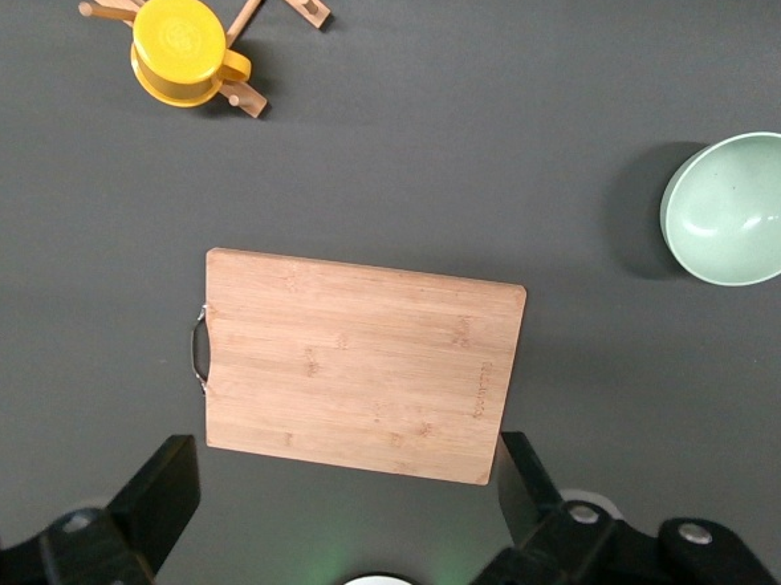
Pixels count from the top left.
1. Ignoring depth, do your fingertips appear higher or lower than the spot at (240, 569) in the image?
higher
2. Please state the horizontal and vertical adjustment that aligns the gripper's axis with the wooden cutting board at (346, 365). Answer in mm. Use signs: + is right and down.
[-28, 72]
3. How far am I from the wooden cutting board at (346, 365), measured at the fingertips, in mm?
394
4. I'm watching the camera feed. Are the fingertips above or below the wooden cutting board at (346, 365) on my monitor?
below
